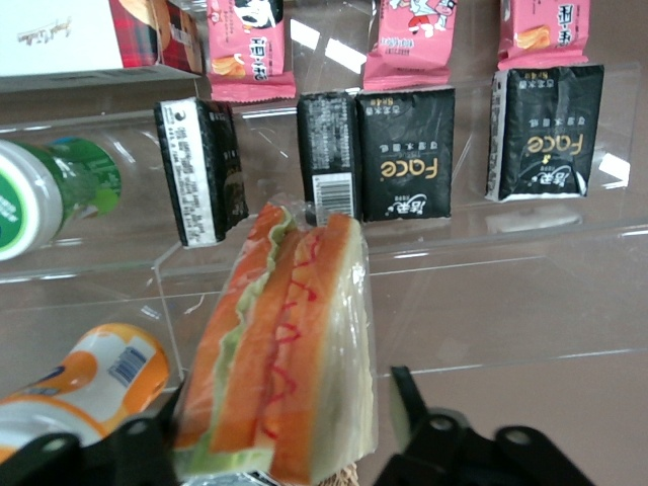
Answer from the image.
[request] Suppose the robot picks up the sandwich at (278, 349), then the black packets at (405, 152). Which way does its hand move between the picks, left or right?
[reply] right
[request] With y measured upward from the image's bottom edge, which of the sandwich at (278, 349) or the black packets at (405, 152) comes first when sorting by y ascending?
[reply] the sandwich
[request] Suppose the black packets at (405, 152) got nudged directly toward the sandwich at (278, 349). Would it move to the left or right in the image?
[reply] left
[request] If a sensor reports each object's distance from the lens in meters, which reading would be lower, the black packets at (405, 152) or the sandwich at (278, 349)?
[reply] the sandwich
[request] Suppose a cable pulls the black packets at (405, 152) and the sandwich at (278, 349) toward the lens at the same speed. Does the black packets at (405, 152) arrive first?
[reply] no
